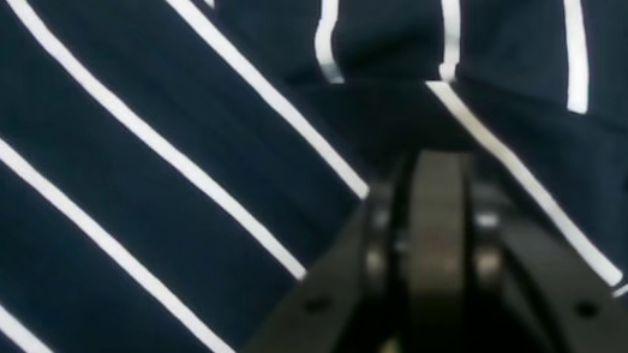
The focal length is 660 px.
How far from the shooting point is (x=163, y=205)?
0.529 feet

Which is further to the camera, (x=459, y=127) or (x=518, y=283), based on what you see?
(x=459, y=127)

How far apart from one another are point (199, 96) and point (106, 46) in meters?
0.026

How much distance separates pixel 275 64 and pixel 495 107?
51 millimetres

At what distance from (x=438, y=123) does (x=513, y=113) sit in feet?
0.053

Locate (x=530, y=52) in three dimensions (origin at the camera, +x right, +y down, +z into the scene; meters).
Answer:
(0.046, -0.027, 0.139)

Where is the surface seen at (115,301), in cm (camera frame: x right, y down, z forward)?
(-4.4, 2.9, 15.9)

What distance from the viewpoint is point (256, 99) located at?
159 millimetres

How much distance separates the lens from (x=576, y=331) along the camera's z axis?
0.073 m

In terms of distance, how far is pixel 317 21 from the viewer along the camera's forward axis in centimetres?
15.4

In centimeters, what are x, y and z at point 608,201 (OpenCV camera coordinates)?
(6.1, 0.5, 12.9)

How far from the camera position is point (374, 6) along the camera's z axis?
0.150 meters

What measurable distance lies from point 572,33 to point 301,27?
0.060 meters

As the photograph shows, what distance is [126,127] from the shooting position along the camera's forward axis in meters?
0.166

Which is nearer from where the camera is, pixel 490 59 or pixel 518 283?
pixel 518 283

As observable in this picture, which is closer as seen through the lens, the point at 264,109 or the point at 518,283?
the point at 518,283

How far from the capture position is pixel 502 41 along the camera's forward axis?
14.1 centimetres

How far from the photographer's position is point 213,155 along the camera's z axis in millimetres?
160

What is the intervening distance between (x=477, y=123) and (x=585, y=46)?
2.8 cm

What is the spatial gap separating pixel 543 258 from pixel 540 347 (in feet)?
0.051

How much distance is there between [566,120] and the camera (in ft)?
0.439
